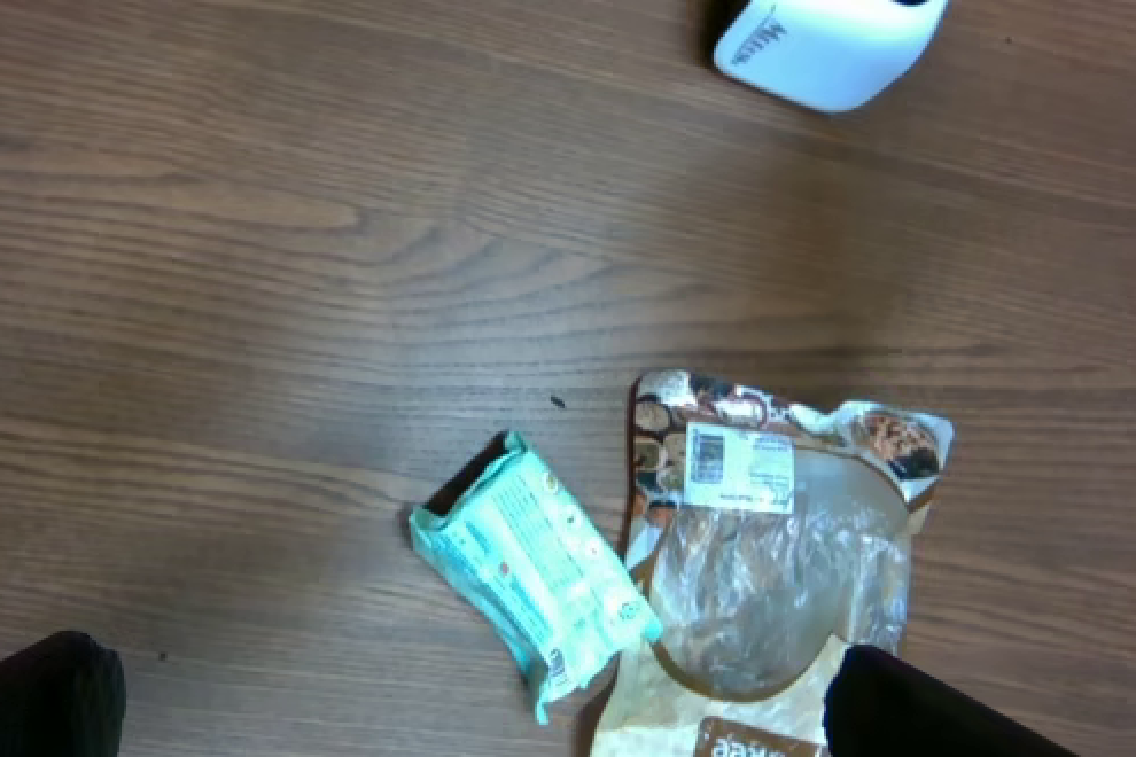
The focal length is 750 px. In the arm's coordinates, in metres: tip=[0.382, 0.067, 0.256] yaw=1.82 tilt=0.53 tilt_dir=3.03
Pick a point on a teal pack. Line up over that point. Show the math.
Teal pack: at (519, 551)
Spot straight below the gripper: (354, 505)
Offset right in the picture ≈ 0.073 m
Offset up in the picture ≈ -0.018 m
Picture right, in the arm's axes = (cos(yaw), sin(yaw)) = (cos(1.82), sin(1.82)) = (-0.247, 0.969)
Picture up, in the arm's axes = (-sin(yaw), cos(yaw)) = (-0.969, -0.247)
Move = offset right × picture right + offset up × picture up = 0.073 × (-0.247, 0.969) + (-0.018) × (-0.969, -0.247) = (-0.001, 0.075) m
Target = tip + move = (0.382, 0.067) + (-0.001, 0.075) = (0.381, 0.142) m
Distance to move = √((-0.001)² + 0.075²) = 0.075 m
Lined up before moving (within 0.02 m)? 0.075 ≥ 0.02, so no
